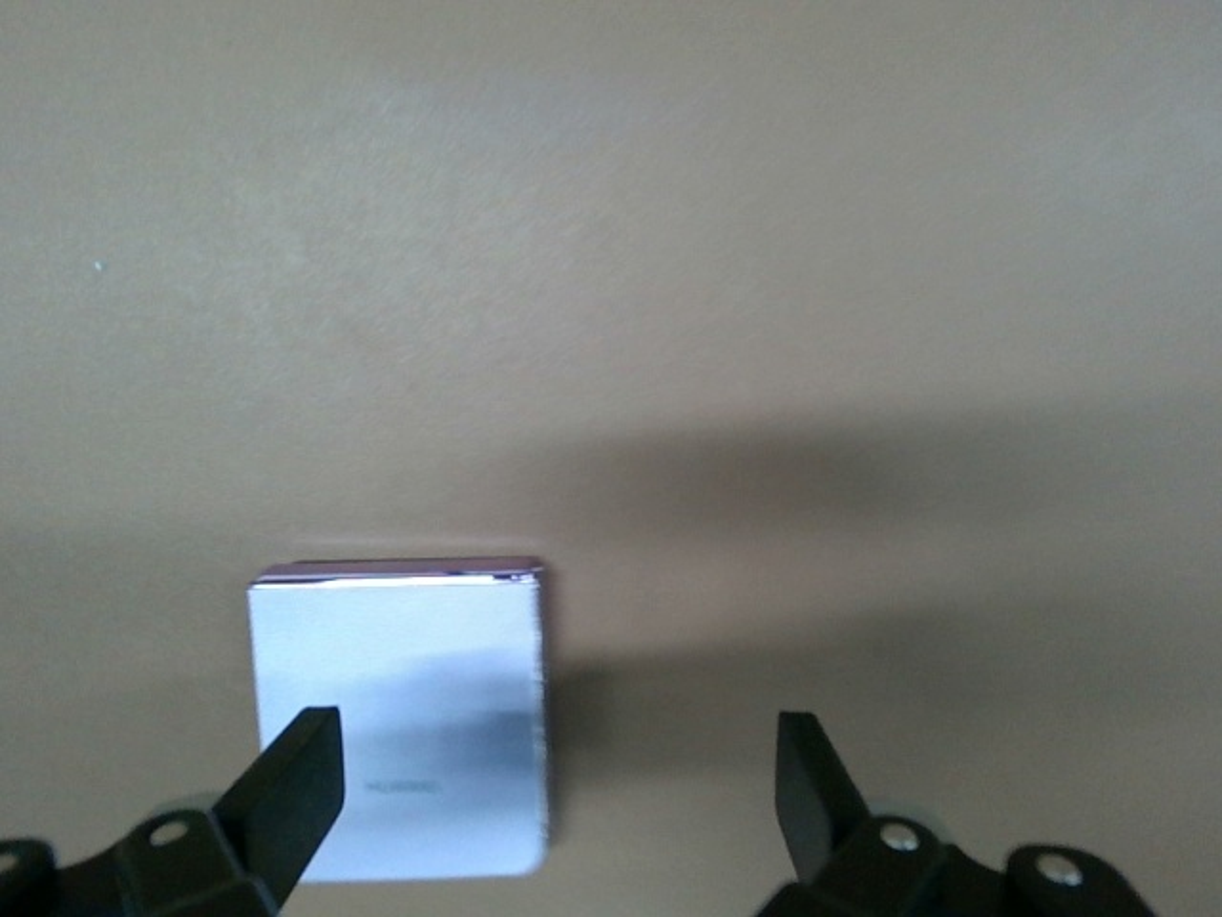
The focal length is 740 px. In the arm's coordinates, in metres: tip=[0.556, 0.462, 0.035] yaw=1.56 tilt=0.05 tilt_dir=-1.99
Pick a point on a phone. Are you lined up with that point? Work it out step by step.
Phone: pixel (401, 717)
Where the gripper would land: (582, 661)
Offset right in the picture ≈ -0.045 m
Offset up in the picture ≈ -0.007 m
Picture right, in the arm's axes = (cos(yaw), sin(yaw)) = (cos(1.56), sin(1.56)) = (0.011, 1.000)
Picture up, in the arm's axes = (-sin(yaw), cos(yaw)) = (-1.000, 0.011)
Move = offset right × picture right + offset up × picture up = -0.045 × (0.011, 1.000) + (-0.007) × (-1.000, 0.011) = (0.007, -0.045) m
Target = tip + move = (0.556, 0.462) + (0.007, -0.045) = (0.563, 0.417) m
Length of the move = √(0.007² + (-0.045)²) = 0.046 m
Lined up (within 0.02 m)? 0.046 ≥ 0.02, so no
